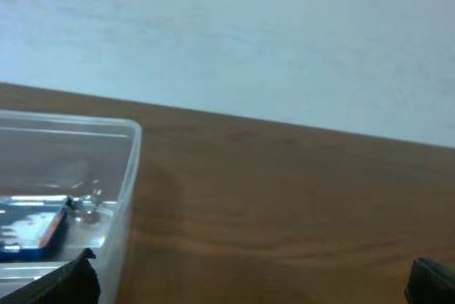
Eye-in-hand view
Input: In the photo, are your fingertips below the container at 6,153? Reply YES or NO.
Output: YES
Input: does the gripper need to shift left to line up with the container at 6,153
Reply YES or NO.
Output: YES
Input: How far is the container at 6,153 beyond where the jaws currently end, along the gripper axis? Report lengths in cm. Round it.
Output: 22 cm
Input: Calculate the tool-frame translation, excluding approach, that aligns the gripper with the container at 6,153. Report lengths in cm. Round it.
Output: left by 24 cm; down by 5 cm
